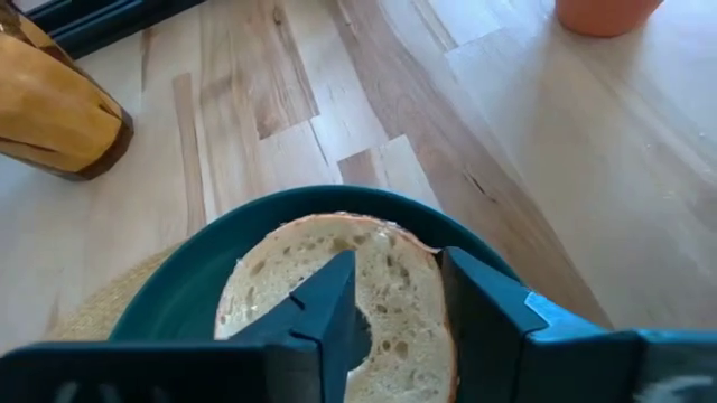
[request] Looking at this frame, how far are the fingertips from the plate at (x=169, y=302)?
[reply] Approx. 0.126 m
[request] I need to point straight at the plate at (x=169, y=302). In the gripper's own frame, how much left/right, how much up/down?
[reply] Left 0.105 m; down 0.049 m
